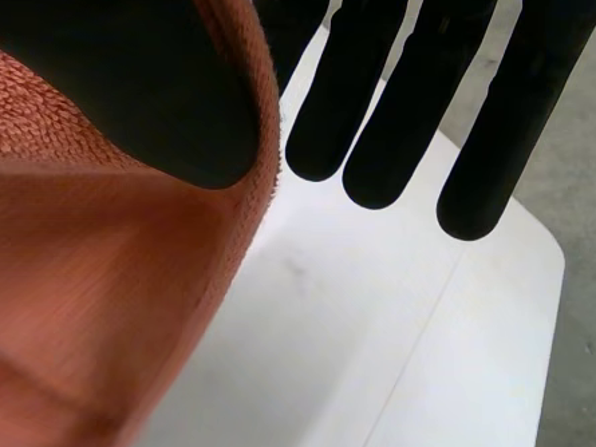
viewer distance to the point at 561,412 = 817 millimeters.
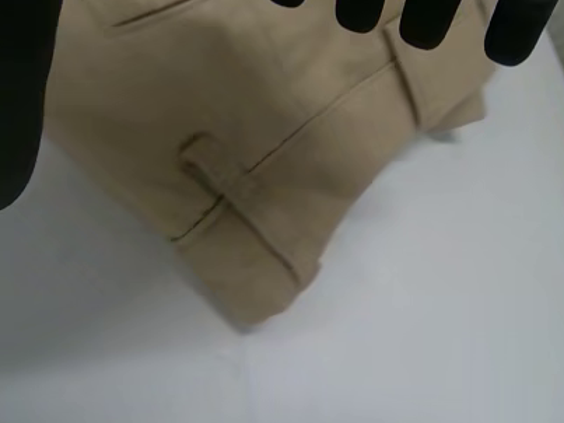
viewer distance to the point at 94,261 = 156 millimeters.
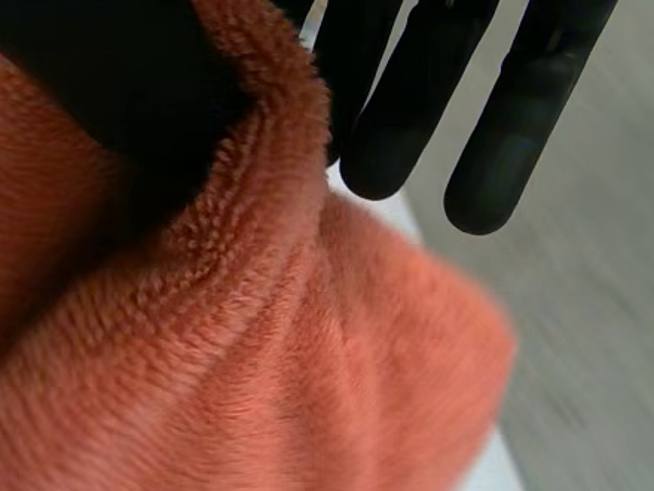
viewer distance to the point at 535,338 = 645 millimeters.
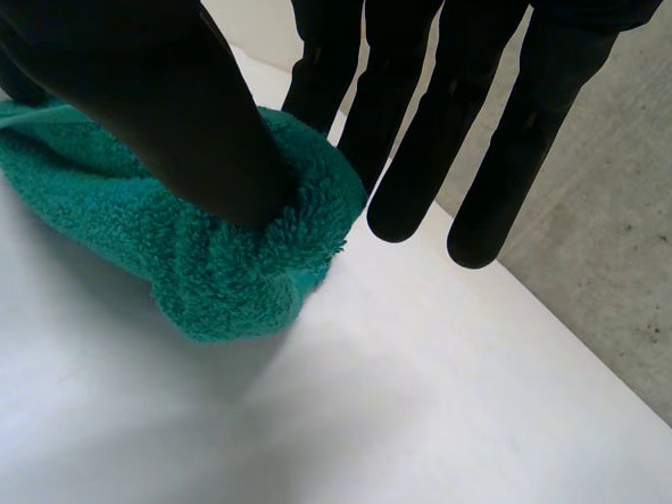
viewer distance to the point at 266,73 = 812 millimeters.
